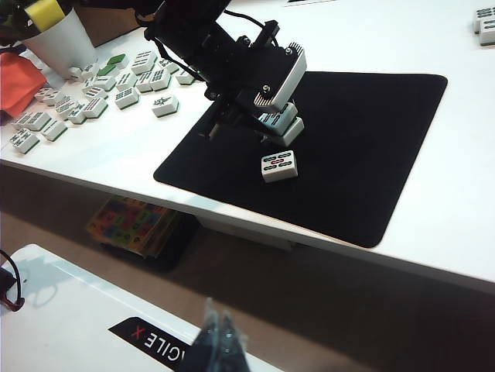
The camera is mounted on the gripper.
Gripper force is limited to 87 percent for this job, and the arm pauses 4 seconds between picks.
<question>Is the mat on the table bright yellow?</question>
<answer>No, the mat is black.</answer>
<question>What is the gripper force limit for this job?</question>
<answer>87 percent</answer>
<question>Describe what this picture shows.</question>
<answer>A black robotic gripper holds a white tile over small stacked tiles on a black mat, with more tiles scattered on a white table.</answer>
<question>Which direction along each gripper axis, and how far, to get the fingertips on the black label strip at (167,339) in inches? Answer in JSON. Use signs: + is right and down and forward.</question>
<answer>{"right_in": -3.4, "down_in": 10.2, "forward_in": 6.9}</answer>
